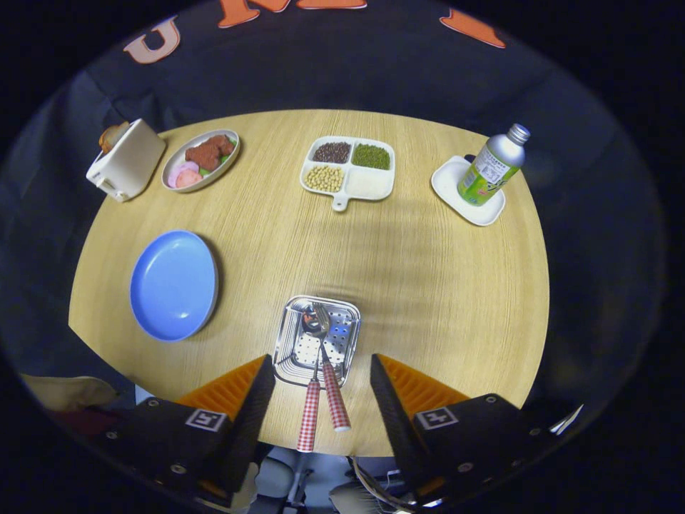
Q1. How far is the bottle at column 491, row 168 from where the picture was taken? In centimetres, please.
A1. about 23.9 cm

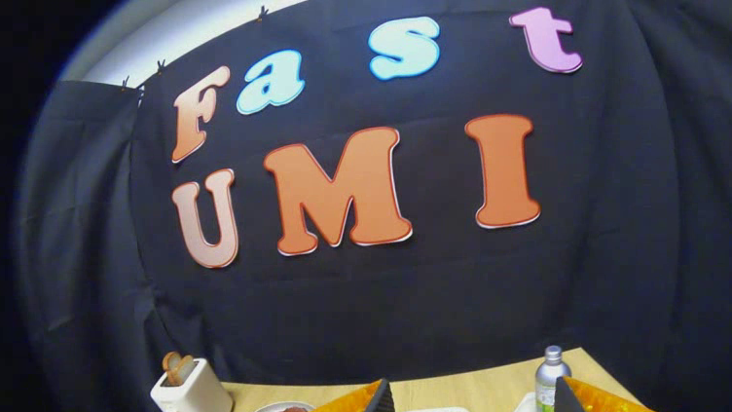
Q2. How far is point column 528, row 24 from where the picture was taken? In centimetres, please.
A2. about 66.9 cm

